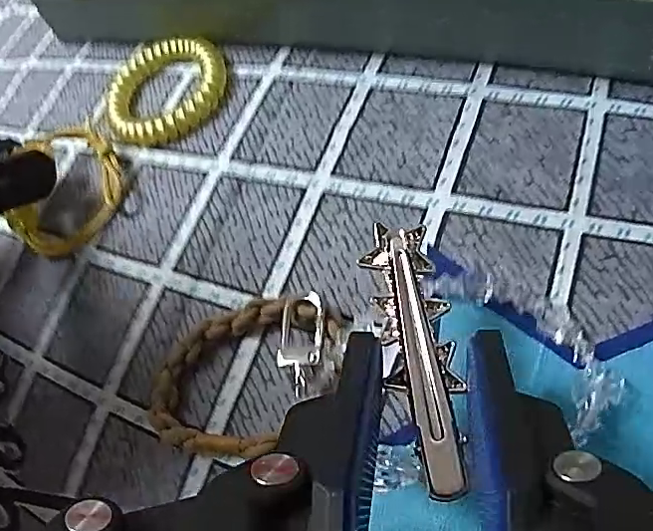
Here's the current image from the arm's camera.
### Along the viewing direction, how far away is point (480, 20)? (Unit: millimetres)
The distance from the camera to point (480, 20) is 173 millimetres.

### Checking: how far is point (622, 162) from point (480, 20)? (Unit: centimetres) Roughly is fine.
Point (480, 20) lies at a distance from point (622, 162) of about 6 centimetres.

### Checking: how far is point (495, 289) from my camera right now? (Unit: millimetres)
The camera is separated from point (495, 289) by 156 millimetres.

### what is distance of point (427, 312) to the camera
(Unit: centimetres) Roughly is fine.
Relative to the camera, point (427, 312) sits at a depth of 13 centimetres.

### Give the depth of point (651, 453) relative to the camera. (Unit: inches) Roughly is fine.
The camera is separated from point (651, 453) by 5 inches.

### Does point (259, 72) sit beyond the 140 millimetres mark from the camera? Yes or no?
yes

